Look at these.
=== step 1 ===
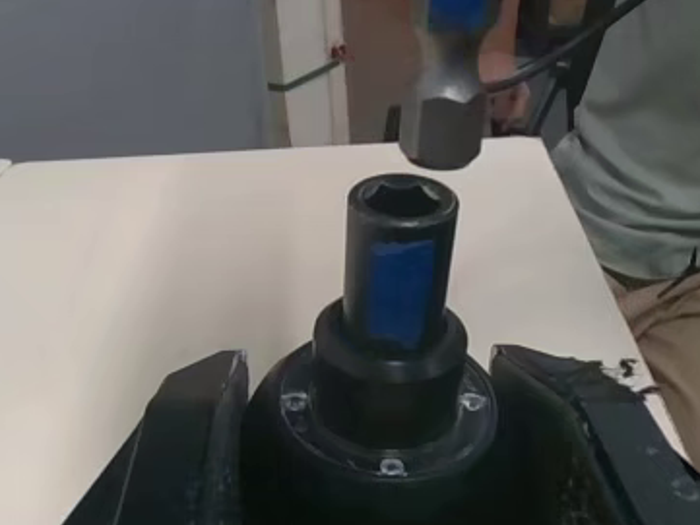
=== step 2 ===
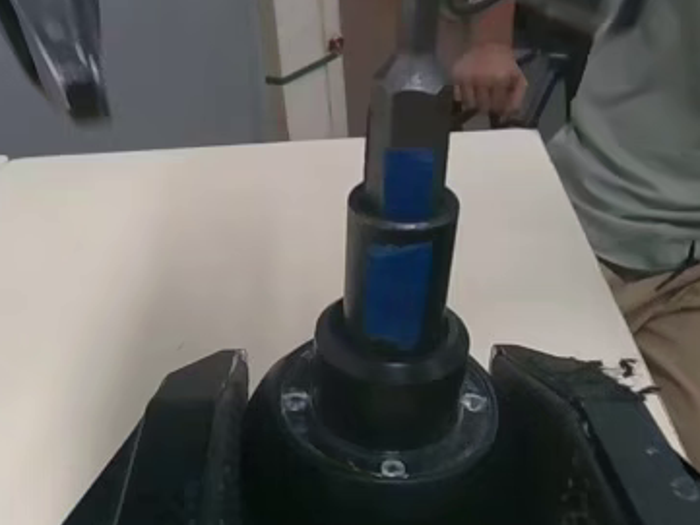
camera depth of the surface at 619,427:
7.2 cm
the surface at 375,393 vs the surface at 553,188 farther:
The surface at 553,188
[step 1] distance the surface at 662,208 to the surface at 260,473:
85.2 cm
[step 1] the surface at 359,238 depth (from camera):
7.4 cm
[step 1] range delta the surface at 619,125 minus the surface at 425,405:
79.5 cm
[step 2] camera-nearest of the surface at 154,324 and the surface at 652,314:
The surface at 154,324
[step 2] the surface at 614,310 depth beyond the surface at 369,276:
29.2 cm
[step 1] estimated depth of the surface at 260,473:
8.1 cm
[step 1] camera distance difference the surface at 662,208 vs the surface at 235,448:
77.4 cm
